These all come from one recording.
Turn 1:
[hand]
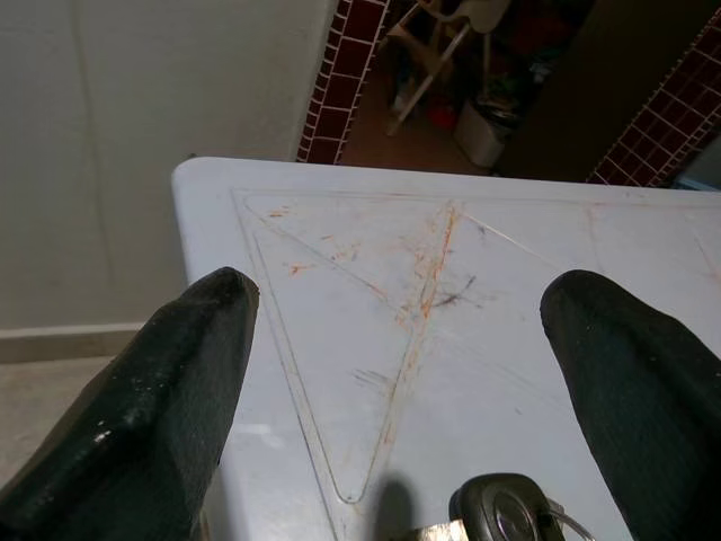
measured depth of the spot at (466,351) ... 0.213 meters
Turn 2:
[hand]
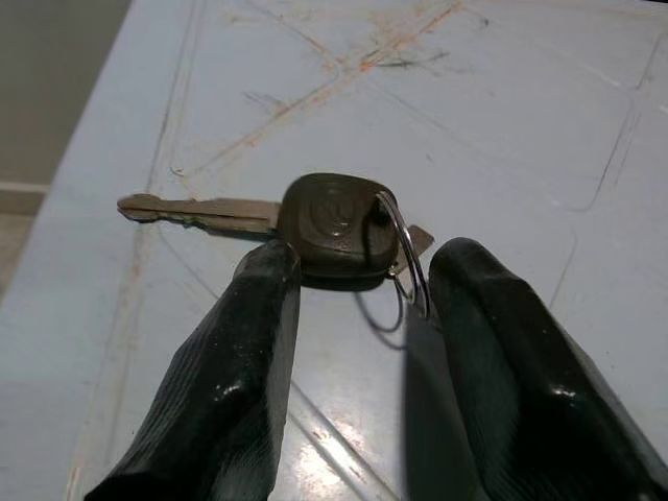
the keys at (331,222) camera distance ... 0.112 meters
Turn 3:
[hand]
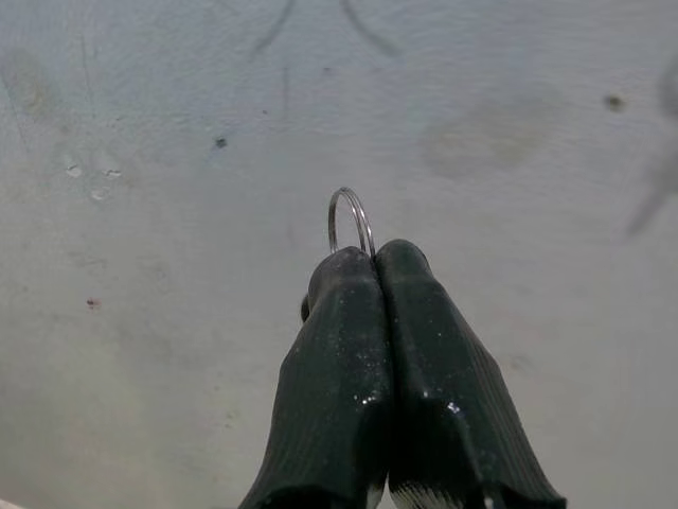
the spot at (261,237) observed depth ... 0.337 meters
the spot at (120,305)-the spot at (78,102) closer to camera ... the spot at (78,102)
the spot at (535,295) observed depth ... 0.285 meters
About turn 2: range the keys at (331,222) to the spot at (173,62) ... 0.107 meters
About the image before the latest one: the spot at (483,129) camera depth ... 0.169 meters
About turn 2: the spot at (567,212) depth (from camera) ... 0.146 meters
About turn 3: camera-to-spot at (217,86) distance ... 0.294 meters
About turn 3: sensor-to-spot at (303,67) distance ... 0.269 meters
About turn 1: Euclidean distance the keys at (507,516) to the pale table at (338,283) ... 0.117 meters
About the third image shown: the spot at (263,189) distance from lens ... 0.317 meters
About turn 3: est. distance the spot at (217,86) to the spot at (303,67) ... 0.066 meters
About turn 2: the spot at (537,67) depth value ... 0.208 meters
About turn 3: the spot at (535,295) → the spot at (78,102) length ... 0.373 meters
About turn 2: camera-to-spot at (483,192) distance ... 0.146 meters
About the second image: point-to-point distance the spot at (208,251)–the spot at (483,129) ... 0.119 meters
